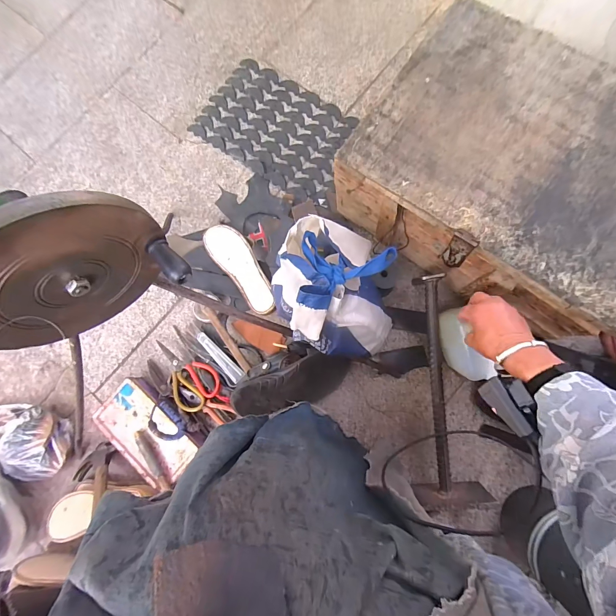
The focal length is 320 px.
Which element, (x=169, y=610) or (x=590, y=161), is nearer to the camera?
(x=169, y=610)

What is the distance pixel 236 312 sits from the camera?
459 mm

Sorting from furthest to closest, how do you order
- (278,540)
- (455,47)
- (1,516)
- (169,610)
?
(1,516)
(455,47)
(278,540)
(169,610)

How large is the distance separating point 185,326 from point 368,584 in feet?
1.949

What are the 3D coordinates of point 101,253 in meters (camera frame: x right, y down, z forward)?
(-0.174, -0.045, 0.271)

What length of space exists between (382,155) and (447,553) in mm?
522

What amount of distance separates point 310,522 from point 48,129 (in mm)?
1089

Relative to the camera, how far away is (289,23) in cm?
82.7

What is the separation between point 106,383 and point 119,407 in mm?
98

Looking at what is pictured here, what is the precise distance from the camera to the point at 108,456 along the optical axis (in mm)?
679

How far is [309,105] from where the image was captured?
77.4 centimetres

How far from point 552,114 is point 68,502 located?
114.1 centimetres

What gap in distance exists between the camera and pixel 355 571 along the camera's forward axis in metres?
0.273

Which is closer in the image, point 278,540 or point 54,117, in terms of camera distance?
point 278,540

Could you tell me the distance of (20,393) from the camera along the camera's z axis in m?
0.799

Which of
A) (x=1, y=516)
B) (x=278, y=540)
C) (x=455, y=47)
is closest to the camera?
(x=278, y=540)

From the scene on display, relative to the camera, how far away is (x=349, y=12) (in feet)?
2.651

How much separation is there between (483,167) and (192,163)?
643 mm

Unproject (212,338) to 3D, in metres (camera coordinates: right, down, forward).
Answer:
(-0.210, 0.067, 0.699)

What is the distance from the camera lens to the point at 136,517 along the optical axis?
30.9cm

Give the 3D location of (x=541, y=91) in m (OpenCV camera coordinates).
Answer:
(0.353, -0.326, 0.486)

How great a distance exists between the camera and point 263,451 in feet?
1.342

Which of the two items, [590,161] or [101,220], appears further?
[590,161]
